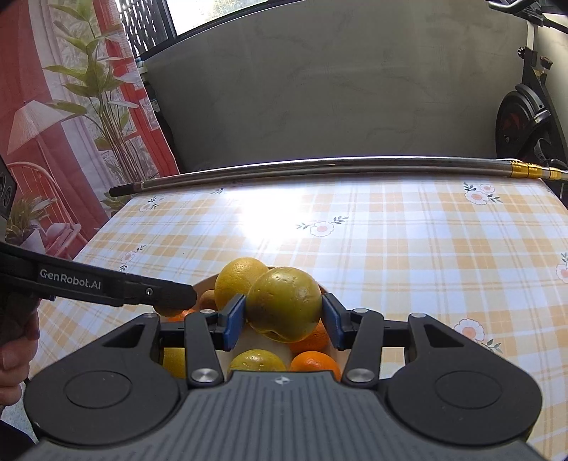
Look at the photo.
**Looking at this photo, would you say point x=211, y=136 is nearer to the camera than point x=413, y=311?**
No.

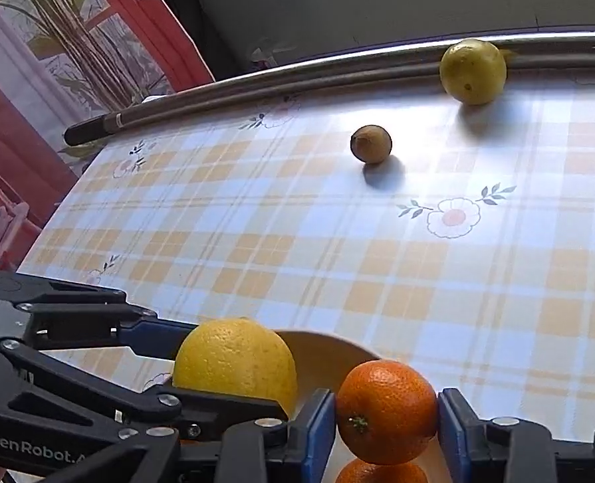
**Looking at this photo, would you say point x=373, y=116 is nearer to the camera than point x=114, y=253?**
Yes.

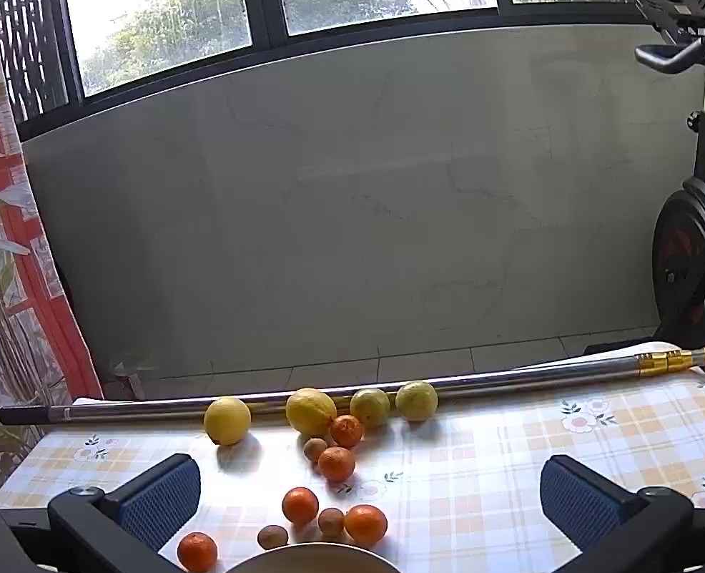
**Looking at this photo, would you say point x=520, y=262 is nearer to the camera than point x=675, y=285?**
No.

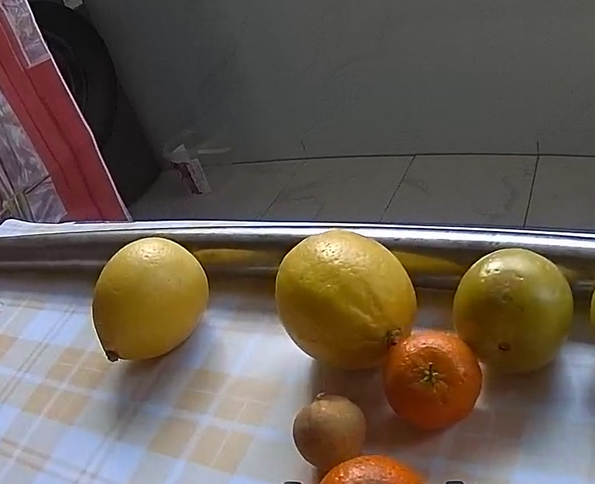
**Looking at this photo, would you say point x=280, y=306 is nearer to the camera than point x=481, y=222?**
Yes.

